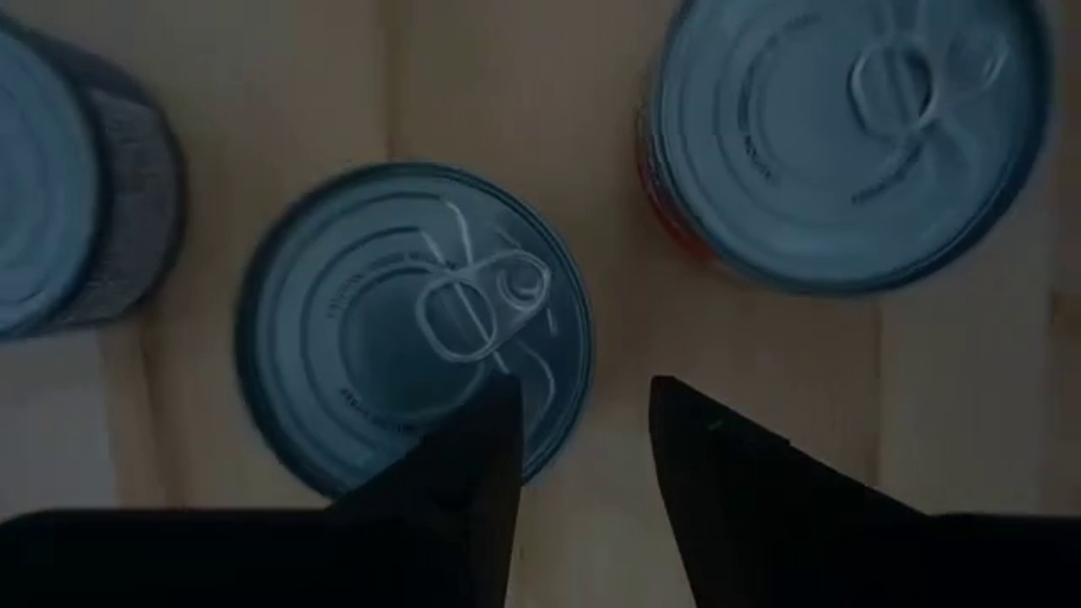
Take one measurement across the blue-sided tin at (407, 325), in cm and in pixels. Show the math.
Actual span ≈ 7.9 cm
Edges: (237, 341), (589, 310)
Span in the image = √((589 - 237)² + (341 - 310)²) = 353 px
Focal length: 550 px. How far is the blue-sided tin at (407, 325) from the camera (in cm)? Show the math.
Depth = focal length × actual span / span in the image = 550 × 7.9 / 353 = 12.3 cm
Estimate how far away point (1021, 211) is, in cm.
15.1
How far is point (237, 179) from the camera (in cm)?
15.7
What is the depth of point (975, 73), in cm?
11.9
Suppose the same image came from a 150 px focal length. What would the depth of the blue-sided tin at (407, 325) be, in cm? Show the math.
Depth = focal length × actual span / span in the image = 150 × 7.9 / 353 = 3.4 cm
